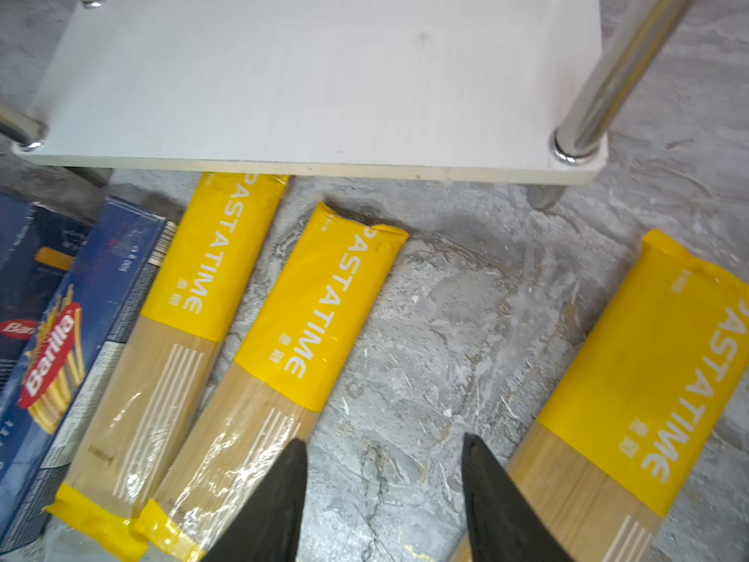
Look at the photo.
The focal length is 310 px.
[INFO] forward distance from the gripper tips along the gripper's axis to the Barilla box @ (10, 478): 0.087 meters
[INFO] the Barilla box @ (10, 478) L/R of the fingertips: left
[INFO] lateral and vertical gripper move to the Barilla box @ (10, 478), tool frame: 0.290 meters left; 0.151 meters down
